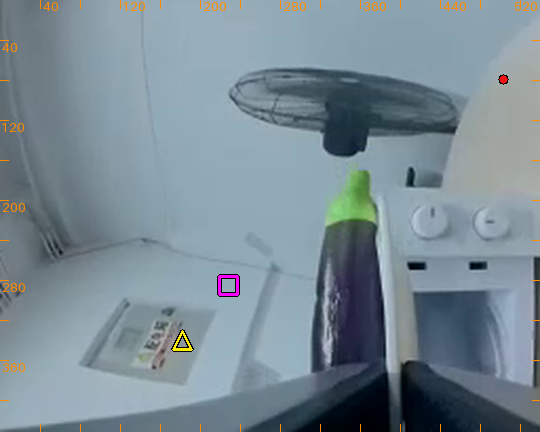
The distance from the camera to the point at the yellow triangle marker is 1.55 m.
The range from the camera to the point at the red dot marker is 0.45 m.
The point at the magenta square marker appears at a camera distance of 1.82 m.
